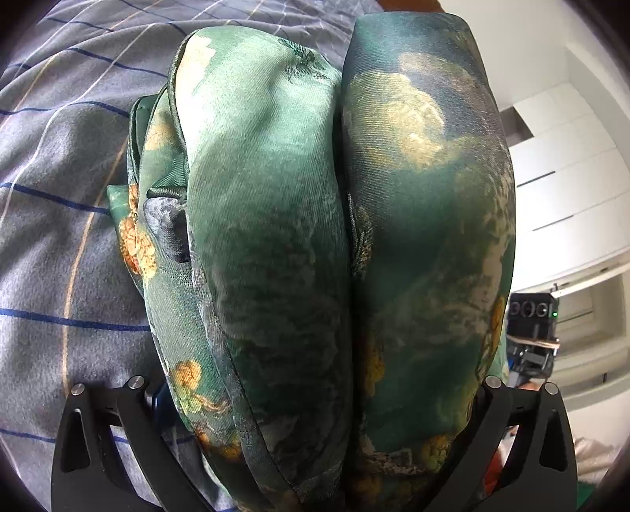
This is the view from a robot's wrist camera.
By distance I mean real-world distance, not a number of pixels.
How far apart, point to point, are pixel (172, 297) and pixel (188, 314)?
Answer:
around 7 mm
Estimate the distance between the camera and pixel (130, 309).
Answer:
around 74 mm
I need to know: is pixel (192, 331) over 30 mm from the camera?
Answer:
yes
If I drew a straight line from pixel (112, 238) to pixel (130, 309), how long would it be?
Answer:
around 30 mm
